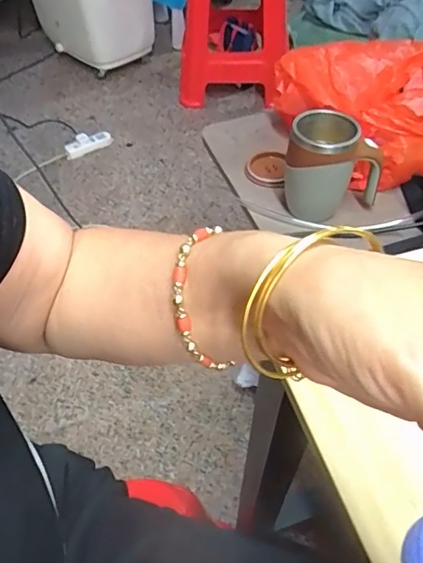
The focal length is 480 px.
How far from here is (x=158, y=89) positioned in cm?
193.3

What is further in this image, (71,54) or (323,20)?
(323,20)

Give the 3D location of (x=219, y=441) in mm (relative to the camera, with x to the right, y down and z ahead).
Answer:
(17, 353, 1035)

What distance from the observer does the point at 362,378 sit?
0.140 m

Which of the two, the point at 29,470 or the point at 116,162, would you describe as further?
the point at 116,162

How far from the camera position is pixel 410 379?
0.417 ft

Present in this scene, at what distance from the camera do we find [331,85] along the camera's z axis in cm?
75.6

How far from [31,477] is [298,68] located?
0.718m

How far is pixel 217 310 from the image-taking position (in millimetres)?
217

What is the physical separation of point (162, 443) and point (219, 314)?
2.926 ft

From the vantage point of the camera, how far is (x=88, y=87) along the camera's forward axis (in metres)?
1.942

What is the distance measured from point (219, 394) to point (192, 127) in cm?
100.7

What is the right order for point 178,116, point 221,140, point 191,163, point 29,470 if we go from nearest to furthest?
point 29,470 → point 221,140 → point 191,163 → point 178,116

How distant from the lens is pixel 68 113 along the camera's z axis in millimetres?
1796

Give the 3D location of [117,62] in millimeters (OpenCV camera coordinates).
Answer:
(-356, -832, 1886)

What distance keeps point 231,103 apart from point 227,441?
4.319ft

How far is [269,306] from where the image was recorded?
0.174 metres

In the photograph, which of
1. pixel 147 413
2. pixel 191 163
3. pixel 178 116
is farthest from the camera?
pixel 178 116

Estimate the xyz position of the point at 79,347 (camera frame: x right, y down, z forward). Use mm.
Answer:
(-83, 42, 300)

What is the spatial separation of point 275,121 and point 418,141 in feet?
0.833

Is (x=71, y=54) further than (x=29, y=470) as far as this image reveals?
Yes

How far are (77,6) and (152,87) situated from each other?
375 millimetres

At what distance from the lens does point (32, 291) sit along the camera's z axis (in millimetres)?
267
